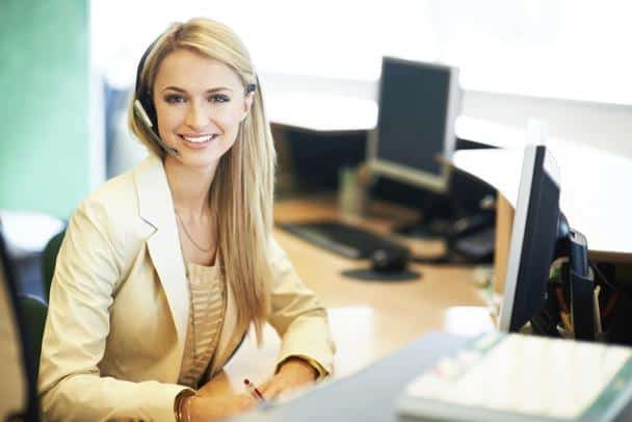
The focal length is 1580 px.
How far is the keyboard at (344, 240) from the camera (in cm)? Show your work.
Endpoints: (299, 222), (409, 256)
Physical span ≈ 27.0 cm
Span in pixels = √((409 - 299)² + (256 - 222)²) = 115 px
Depth = focal length × physical span / span in pixels = 1580 × 27.0 / 115 = 371.0 cm
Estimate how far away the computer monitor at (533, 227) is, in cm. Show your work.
Endpoints: (543, 145), (516, 332)
Physical span ≈ 23.6 cm
Span in pixels = √((543 - 516)² + (332 - 145)²) = 189 px
Depth = focal length × physical span / span in pixels = 1580 × 23.6 / 189 = 197.3 cm
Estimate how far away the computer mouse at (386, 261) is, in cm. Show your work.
Endpoints: (370, 260), (408, 262)
Physical span ≈ 8.1 cm
Span in pixels = √((408 - 370)² + (262 - 260)²) = 38 px
Depth = focal length × physical span / span in pixels = 1580 × 8.1 / 38 = 336.8 cm
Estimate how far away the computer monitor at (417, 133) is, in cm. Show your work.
Endpoints: (424, 62), (406, 182)
Physical span ≈ 29.3 cm
Span in pixels = √((424 - 406)² + (182 - 62)²) = 121 px
Depth = focal length × physical span / span in pixels = 1580 × 29.3 / 121 = 382.6 cm
